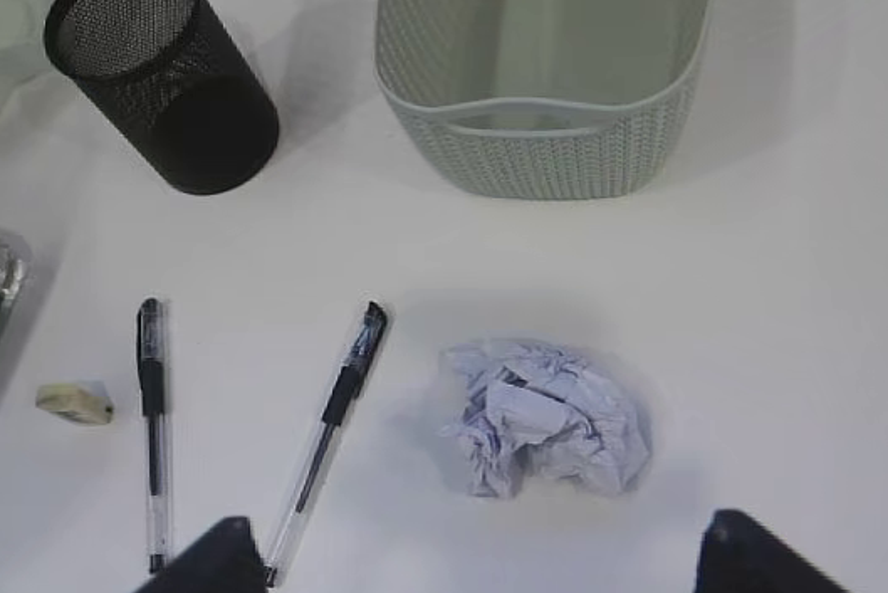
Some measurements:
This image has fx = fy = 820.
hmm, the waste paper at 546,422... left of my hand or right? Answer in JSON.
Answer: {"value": "right"}
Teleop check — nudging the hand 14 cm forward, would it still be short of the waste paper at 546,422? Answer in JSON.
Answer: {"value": true}
